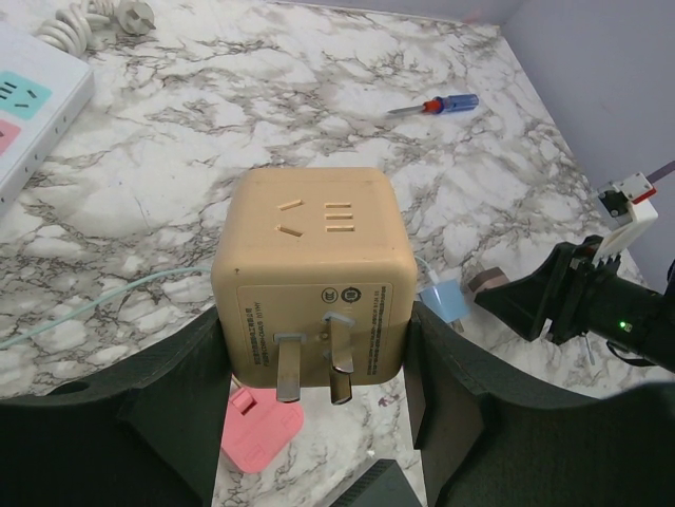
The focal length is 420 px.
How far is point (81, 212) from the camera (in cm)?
32.8
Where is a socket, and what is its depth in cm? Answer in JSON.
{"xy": [30, 113], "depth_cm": 30.8}
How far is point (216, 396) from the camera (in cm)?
11.9
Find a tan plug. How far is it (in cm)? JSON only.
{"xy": [313, 243], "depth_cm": 11.2}
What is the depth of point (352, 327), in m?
0.120
